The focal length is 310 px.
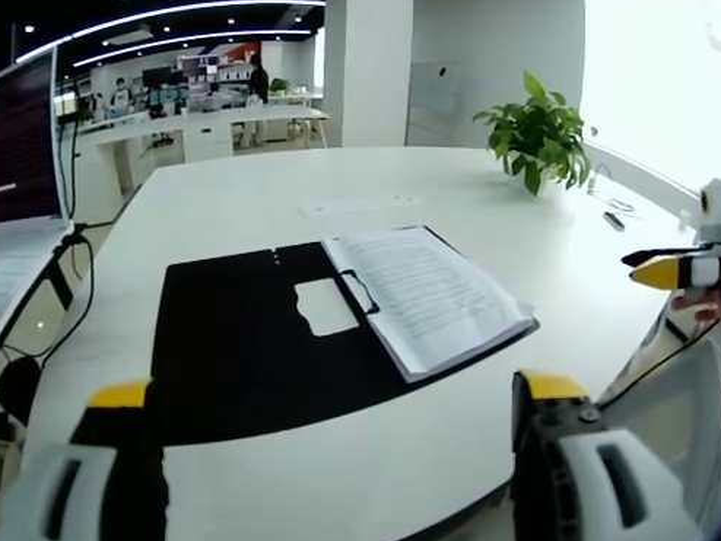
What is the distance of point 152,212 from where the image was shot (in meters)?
0.607

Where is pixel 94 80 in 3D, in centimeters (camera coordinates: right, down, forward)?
(-566.5, -393.5, 369.7)

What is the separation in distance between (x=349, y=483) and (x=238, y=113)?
9.702ft

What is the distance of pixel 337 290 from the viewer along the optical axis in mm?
426

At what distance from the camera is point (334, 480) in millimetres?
218

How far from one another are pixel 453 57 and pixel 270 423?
145.35 inches

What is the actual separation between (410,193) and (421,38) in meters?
3.607

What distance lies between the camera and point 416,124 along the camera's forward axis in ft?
11.642

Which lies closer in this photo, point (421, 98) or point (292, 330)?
point (292, 330)

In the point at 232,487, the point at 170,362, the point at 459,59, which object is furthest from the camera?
the point at 459,59

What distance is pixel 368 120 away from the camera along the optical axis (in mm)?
2796

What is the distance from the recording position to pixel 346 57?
233.8cm

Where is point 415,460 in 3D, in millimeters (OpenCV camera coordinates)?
(52, 173, 238)

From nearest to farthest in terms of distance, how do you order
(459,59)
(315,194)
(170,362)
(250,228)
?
1. (170,362)
2. (250,228)
3. (315,194)
4. (459,59)

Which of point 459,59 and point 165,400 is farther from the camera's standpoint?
point 459,59

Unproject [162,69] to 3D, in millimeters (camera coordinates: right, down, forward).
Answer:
(-3410, -3454, 3654)

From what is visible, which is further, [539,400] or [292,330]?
[292,330]

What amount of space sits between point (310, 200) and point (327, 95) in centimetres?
268.8

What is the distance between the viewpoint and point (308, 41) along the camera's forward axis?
5457 millimetres

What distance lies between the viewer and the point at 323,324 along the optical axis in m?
0.370

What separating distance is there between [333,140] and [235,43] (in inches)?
195.20

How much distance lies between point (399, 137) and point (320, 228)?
2.859 meters

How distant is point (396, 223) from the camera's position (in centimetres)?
61.6
